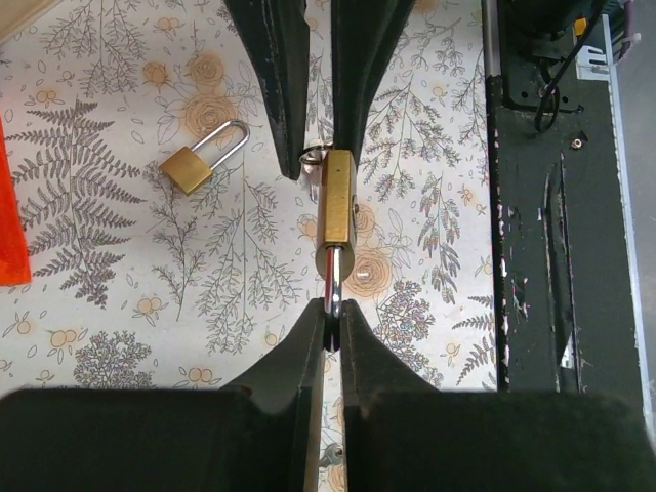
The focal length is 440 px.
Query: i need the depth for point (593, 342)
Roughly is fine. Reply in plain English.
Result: In camera coordinates, point (593, 342) has a depth of 36 cm.
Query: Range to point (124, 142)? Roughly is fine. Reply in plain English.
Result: The camera is separated from point (124, 142) by 34 cm.
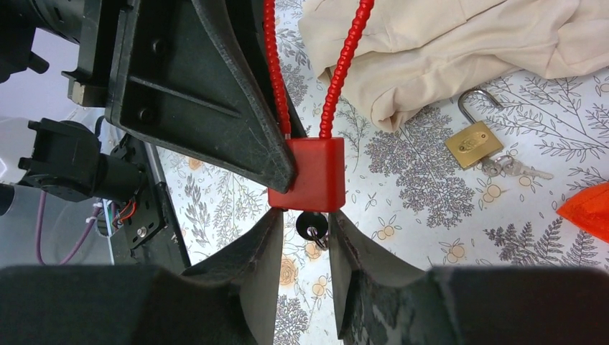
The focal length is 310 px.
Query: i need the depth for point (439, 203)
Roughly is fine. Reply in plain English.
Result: In camera coordinates, point (439, 203) has a depth of 28 cm.
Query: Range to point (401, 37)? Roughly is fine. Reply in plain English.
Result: The camera is separated from point (401, 37) by 30 cm.
